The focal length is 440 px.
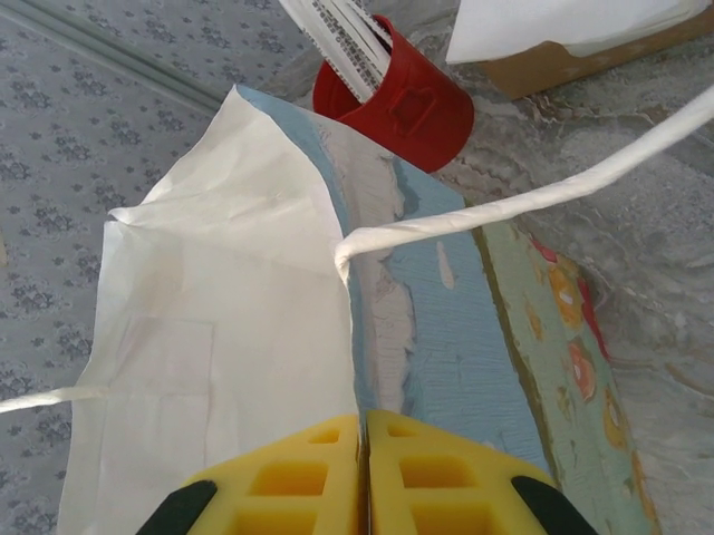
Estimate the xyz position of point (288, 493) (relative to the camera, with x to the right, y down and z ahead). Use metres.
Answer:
(-0.012, 0.038, 0.072)

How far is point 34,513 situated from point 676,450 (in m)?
0.724

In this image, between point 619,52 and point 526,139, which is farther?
point 526,139

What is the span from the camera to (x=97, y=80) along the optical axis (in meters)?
0.697

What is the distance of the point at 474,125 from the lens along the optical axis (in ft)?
1.307

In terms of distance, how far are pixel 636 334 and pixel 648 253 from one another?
0.053 meters

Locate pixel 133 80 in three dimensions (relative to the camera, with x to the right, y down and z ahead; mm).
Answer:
(-385, -321, 739)

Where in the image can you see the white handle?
(502, 206)

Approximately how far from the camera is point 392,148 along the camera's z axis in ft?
1.260

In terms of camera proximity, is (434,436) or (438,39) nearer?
(434,436)

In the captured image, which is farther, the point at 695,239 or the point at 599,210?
the point at 599,210

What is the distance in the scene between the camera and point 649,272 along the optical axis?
273 mm

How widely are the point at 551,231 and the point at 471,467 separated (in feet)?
0.962

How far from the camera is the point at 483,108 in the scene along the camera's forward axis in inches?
15.57

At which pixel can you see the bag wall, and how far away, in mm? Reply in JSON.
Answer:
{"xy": [223, 334], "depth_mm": 208}

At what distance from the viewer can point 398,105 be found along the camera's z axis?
339 millimetres

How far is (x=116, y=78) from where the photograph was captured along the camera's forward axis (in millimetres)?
718

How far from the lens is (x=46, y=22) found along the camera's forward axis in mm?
644

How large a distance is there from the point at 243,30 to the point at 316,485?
736 millimetres
